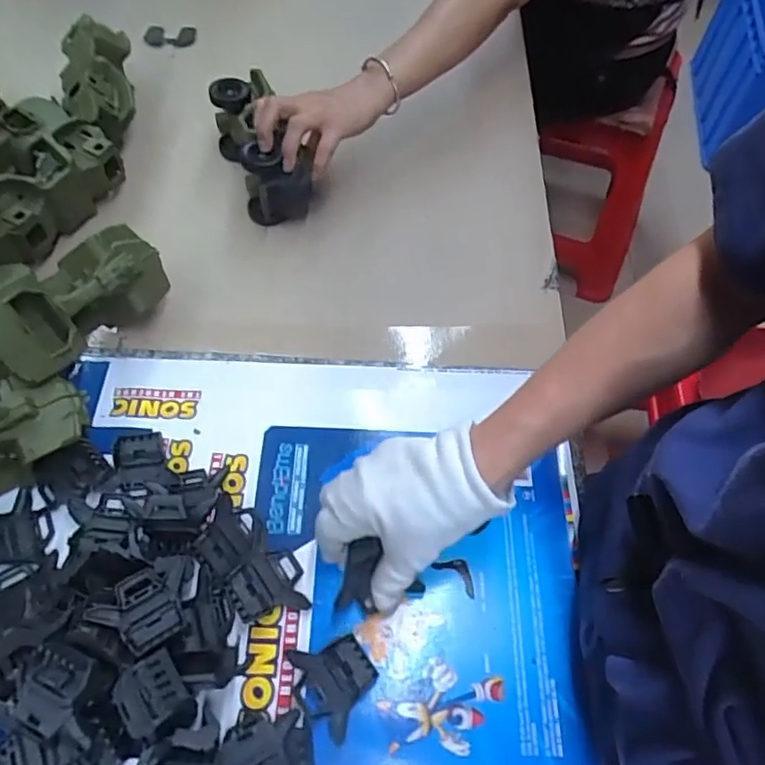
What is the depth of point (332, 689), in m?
0.42
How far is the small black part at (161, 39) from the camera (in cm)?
82.8
